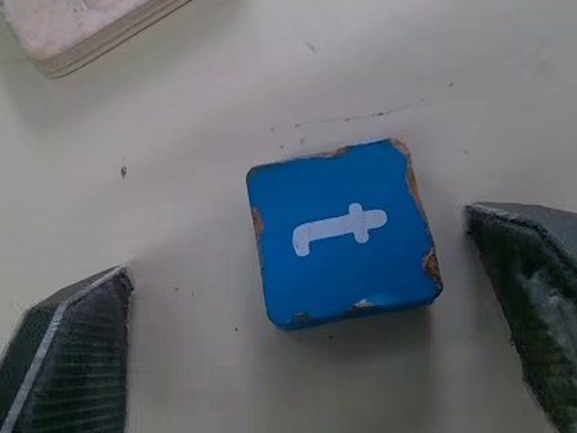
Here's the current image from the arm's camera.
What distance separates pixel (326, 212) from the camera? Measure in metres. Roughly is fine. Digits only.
0.10
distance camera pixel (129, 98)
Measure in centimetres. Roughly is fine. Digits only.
12
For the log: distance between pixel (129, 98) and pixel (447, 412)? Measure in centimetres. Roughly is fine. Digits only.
9
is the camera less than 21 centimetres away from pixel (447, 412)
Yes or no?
Yes
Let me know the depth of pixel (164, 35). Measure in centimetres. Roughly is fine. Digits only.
12
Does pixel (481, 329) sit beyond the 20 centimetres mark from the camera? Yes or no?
No
